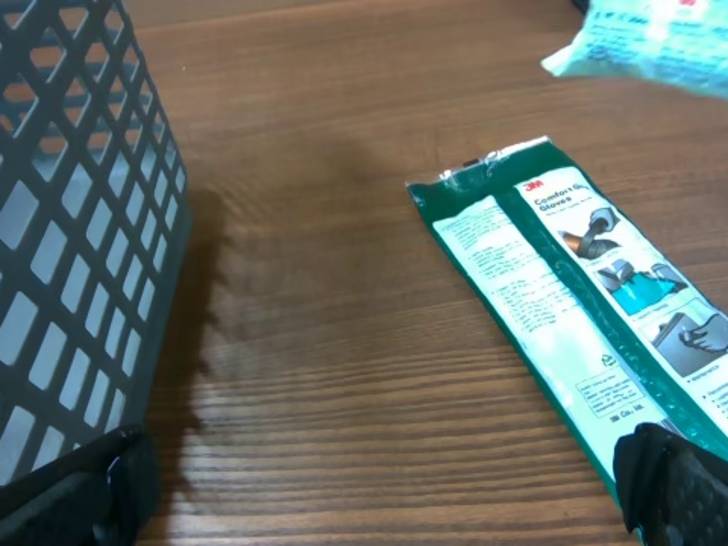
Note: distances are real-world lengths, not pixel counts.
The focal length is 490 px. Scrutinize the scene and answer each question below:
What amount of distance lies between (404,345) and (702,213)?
0.829 ft

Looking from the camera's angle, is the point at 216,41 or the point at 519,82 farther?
the point at 216,41

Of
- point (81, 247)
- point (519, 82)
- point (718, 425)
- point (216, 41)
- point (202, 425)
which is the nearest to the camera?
point (81, 247)

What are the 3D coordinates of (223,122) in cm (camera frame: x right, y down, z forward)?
(-13.8, -15.0, 49.6)

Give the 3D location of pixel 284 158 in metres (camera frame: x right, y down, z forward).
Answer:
(-0.072, -0.104, 0.452)

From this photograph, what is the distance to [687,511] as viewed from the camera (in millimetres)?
75

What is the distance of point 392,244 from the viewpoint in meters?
0.376

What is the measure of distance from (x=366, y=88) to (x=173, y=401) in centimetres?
34.8

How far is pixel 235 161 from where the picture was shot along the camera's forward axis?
45.8cm

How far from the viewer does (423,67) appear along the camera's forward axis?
0.515m

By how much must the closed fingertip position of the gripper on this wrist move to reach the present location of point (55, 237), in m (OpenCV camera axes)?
(-0.135, -0.049, 0.119)

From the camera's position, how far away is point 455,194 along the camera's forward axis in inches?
15.10

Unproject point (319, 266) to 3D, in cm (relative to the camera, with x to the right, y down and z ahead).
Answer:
(-3.3, -0.5, 37.3)

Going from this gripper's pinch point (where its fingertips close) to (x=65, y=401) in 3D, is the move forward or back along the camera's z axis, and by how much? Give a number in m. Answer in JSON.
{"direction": "forward", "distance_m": 0.123}

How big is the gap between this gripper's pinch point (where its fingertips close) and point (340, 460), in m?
0.206

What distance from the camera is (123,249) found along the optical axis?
0.900ft

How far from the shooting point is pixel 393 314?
13.39 inches

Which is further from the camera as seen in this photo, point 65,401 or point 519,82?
point 519,82

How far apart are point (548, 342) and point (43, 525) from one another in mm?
278

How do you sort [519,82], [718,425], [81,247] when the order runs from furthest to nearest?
[519,82]
[718,425]
[81,247]

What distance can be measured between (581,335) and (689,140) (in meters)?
0.238

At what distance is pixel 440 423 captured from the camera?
11.44 inches

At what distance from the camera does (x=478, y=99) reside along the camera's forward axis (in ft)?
1.546

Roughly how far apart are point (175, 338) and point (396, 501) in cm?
18.8

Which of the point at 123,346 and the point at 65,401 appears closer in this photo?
the point at 65,401

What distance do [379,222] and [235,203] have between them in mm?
127

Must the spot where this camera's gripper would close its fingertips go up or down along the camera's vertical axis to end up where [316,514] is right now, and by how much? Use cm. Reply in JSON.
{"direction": "down", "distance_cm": 9.9}
